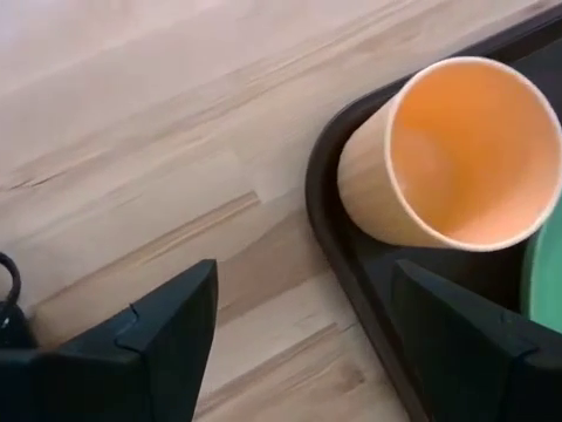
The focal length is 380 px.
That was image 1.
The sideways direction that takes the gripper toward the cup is right.
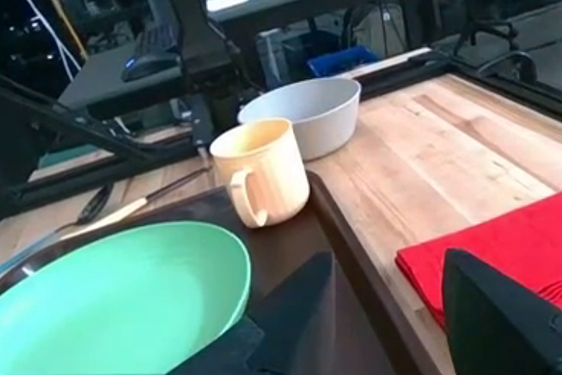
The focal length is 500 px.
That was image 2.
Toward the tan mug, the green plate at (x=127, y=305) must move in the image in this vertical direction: up.
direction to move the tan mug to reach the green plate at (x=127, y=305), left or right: left
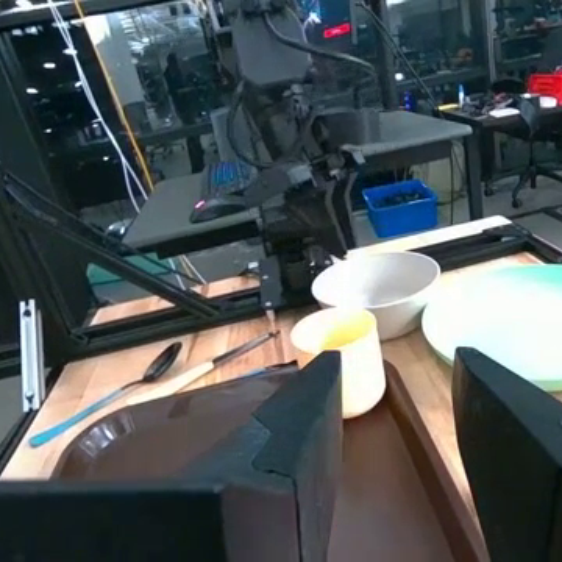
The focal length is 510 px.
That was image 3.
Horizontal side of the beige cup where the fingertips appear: right
